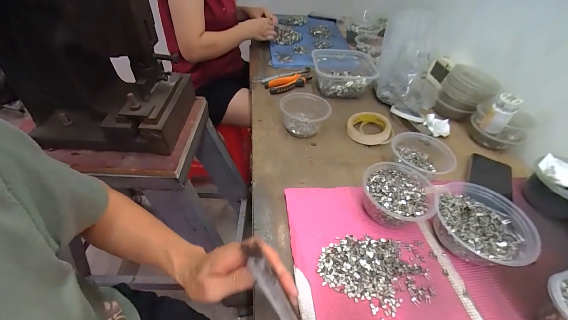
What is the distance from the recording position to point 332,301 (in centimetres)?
33.3

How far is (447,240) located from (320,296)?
0.21m

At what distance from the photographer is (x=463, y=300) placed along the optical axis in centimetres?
34.5

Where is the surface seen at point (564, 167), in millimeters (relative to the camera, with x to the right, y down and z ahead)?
(468, 13, 416)

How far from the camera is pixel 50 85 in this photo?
1.672ft

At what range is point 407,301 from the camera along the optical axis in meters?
0.34

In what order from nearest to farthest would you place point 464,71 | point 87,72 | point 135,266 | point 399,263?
point 399,263 < point 87,72 < point 464,71 < point 135,266

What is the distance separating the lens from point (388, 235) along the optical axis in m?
0.41

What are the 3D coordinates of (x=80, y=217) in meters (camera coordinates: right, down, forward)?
(-0.213, 0.060, 0.261)

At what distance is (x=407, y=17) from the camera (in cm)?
61.5

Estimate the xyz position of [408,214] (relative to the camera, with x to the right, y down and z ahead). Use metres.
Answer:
(0.190, 0.083, 0.383)

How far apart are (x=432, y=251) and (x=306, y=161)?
26.9 cm

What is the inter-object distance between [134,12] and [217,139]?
1.431 feet

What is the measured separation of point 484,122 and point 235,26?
77.3 cm

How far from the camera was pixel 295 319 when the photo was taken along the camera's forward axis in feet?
0.90

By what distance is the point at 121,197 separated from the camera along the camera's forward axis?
1.241 ft

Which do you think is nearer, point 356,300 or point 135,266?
point 356,300

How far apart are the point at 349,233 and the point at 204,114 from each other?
0.51 m

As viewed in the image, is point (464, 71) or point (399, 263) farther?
point (464, 71)

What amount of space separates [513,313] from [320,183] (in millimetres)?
322

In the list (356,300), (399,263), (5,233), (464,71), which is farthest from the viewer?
(464,71)

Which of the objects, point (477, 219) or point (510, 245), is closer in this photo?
point (510, 245)

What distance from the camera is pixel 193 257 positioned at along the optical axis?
324 millimetres
